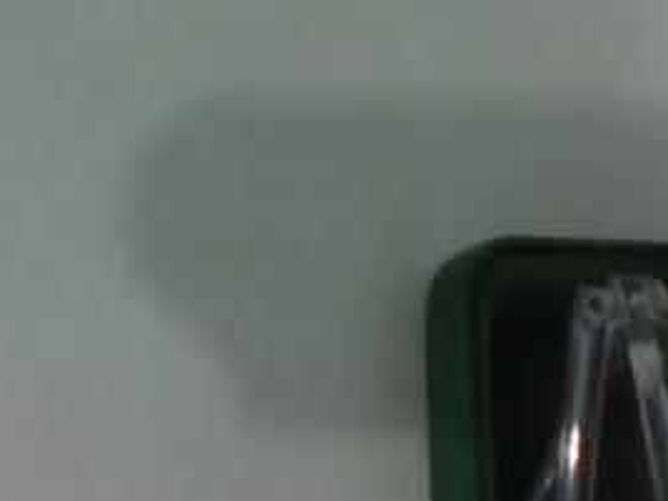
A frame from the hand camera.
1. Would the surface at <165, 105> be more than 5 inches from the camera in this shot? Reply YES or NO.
YES
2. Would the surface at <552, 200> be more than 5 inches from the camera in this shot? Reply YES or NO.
YES
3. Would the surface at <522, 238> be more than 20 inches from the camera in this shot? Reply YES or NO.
NO
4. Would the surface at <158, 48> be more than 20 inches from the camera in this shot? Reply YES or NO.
NO
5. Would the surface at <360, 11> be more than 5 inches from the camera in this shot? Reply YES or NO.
YES
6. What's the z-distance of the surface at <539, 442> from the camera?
roughly 22.3 centimeters
